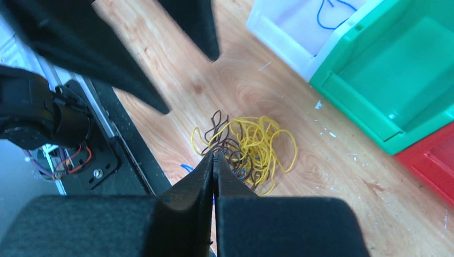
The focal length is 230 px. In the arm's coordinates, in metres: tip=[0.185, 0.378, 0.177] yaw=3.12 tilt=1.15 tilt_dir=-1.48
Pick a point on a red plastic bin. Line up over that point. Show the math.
Red plastic bin: pixel (426, 158)
Spot straight below the gripper: (247, 172)
Gap right in the image ≈ 0.176 m
Gap up in the image ≈ 0.009 m
Image right, in the arm's axes = (cos(yaw), sin(yaw)) = (cos(3.12), sin(3.12)) = (-1.000, 0.022)
Image up, in the arm's axes = (-sin(yaw), cos(yaw)) = (-0.022, -1.000)
Move = gap right * image right + gap up * image up = 0.176 * (-1.000, 0.022) + 0.009 * (-0.022, -1.000) = (-0.176, -0.005) m
New position = tip + move = (0.185, 0.378) + (-0.176, -0.005) = (0.009, 0.373) m
Length of the move = sqrt((-0.176)^2 + (-0.005)^2) = 0.176 m
Lined up before moving (within 0.02 m)? 0.176 >= 0.02, so no
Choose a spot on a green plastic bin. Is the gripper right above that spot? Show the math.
Green plastic bin: pixel (383, 77)
Spot straight below the gripper: (247, 172)
Gap right in the image ≈ 0.172 m
Gap up in the image ≈ 0.116 m
Image right, in the arm's axes = (cos(yaw), sin(yaw)) = (cos(3.12), sin(3.12)) = (-1.000, 0.022)
Image up, in the arm's axes = (-sin(yaw), cos(yaw)) = (-0.022, -1.000)
Move = gap right * image right + gap up * image up = 0.172 * (-1.000, 0.022) + 0.116 * (-0.022, -1.000) = (-0.175, -0.112) m
New position = tip + move = (0.185, 0.378) + (-0.175, -0.112) = (0.010, 0.266) m
Length of the move = sqrt((-0.175)^2 + (-0.112)^2) = 0.208 m
Lined up (within 0.02 m)? 0.208 >= 0.02, so no
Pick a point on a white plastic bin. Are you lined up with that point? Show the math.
White plastic bin: pixel (282, 21)
Spot straight below the gripper: (247, 172)
Gap right in the image ≈ 0.055 m
Gap up in the image ≈ 0.221 m
Image right, in the arm's axes = (cos(yaw), sin(yaw)) = (cos(3.12), sin(3.12)) = (-1.000, 0.022)
Image up, in the arm's axes = (-sin(yaw), cos(yaw)) = (-0.022, -1.000)
Move = gap right * image right + gap up * image up = 0.055 * (-1.000, 0.022) + 0.221 * (-0.022, -1.000) = (-0.060, -0.220) m
New position = tip + move = (0.185, 0.378) + (-0.060, -0.220) = (0.125, 0.158) m
Length of the move = sqrt((-0.060)^2 + (-0.220)^2) = 0.228 m
Lined up (within 0.02 m)? 0.228 >= 0.02, so no
